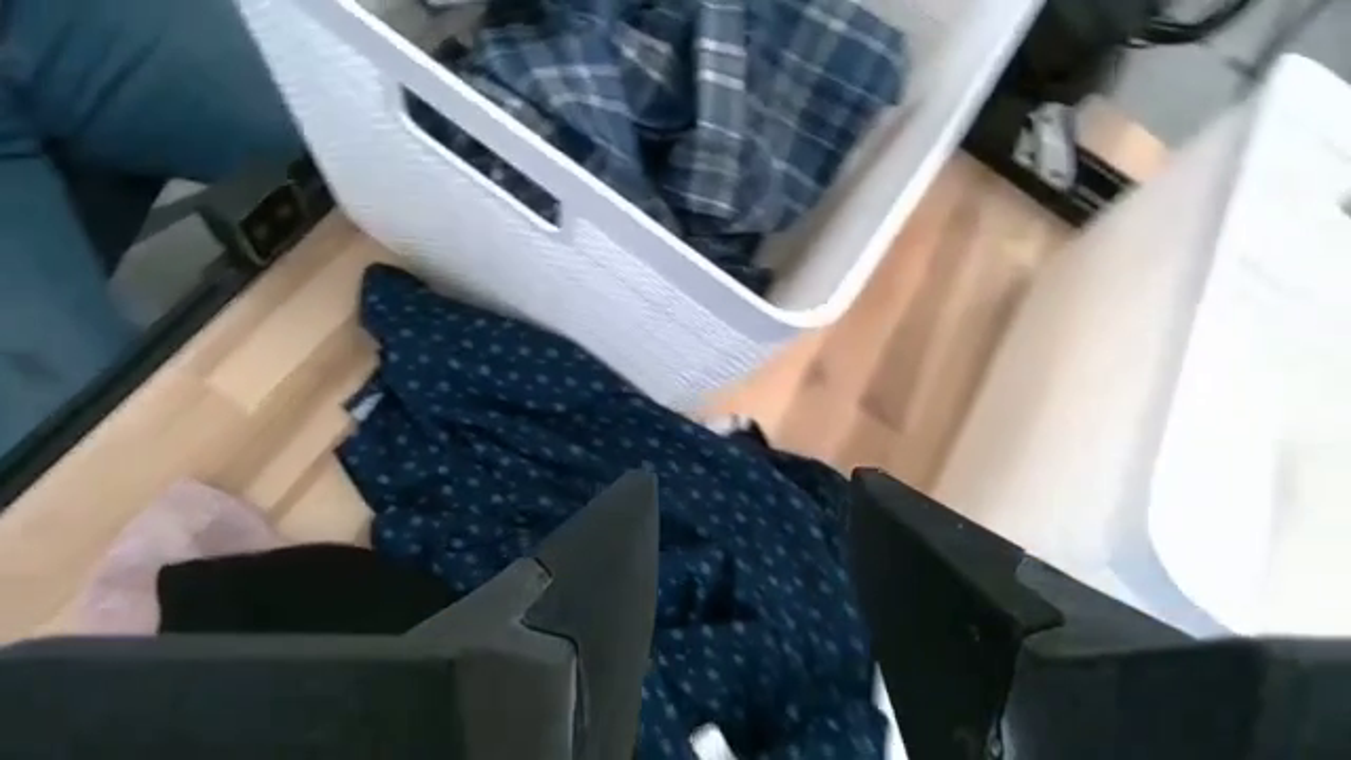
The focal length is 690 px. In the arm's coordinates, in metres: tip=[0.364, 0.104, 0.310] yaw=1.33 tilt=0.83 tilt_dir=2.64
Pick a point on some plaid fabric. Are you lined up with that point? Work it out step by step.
Plaid fabric: pixel (710, 98)
Going straight down, the gripper lands at: (552, 643)
Offset right in the image ≈ 0.040 m
Offset up in the image ≈ 0.246 m
Image right, in the arm's axes = (cos(yaw), sin(yaw)) = (cos(1.33), sin(1.33)) = (0.238, 0.971)
Image up, in the arm's axes = (-sin(yaw), cos(yaw)) = (-0.971, 0.238)
Move = offset right × image right + offset up × image up = 0.040 × (0.238, 0.971) + 0.246 × (-0.971, 0.238) = (-0.229, 0.097) m
New position = tip + move = (0.364, 0.104) + (-0.229, 0.097) = (0.135, 0.201) m
Distance to move = √((-0.229)² + 0.097²) = 0.249 m
Lined up (within 0.02 m)? 0.249 ≥ 0.02, so no
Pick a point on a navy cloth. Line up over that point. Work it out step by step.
Navy cloth: pixel (503, 425)
Going straight down, the gripper lands at: (552, 643)
Offset right in the image ≈ -0.039 m
Offset up in the image ≈ 0.102 m
Image right, in the arm's axes = (cos(yaw), sin(yaw)) = (cos(1.33), sin(1.33)) = (0.238, 0.971)
Image up, in the arm's axes = (-sin(yaw), cos(yaw)) = (-0.971, 0.238)
Move = offset right × image right + offset up × image up = -0.039 × (0.238, 0.971) + 0.102 × (-0.971, 0.238) = (-0.108, -0.014) m
New position = tip + move = (0.364, 0.104) + (-0.108, -0.014) = (0.256, 0.090) m
Distance to move = √((-0.108)² + (-0.014)²) = 0.109 m
Lined up to begin with (within 0.02 m)? 0.109 ≥ 0.02, so no
